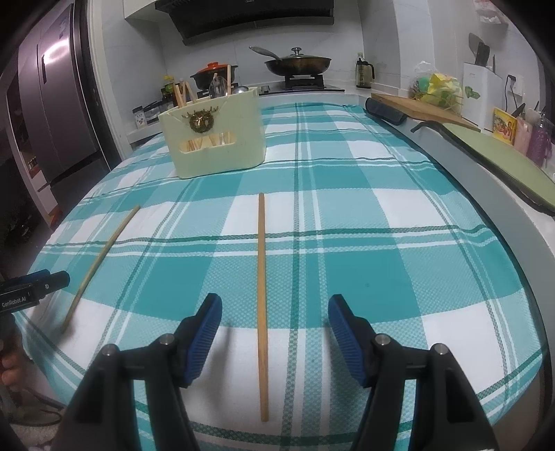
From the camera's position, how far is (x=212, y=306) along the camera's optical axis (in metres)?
0.109

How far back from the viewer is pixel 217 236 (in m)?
0.220

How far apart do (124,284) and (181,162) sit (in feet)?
0.738

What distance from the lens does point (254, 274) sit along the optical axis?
0.583 feet

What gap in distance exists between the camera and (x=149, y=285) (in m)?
0.180

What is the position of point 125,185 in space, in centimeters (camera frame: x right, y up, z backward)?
(-34.2, 12.5, -39.0)

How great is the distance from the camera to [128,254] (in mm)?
216

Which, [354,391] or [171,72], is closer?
[354,391]

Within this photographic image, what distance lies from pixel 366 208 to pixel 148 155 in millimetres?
606

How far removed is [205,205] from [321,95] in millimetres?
666

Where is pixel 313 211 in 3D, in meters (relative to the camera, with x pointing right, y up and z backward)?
(0.043, 0.031, -0.228)

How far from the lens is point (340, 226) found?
20.6cm

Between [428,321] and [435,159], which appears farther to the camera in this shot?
[435,159]

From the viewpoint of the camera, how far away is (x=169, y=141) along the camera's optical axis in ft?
0.958

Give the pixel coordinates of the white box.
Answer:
[482, 91]

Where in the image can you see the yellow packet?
[505, 123]

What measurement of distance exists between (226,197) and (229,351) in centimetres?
19.9

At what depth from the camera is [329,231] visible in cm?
20.2

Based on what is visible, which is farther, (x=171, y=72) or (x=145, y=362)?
(x=171, y=72)
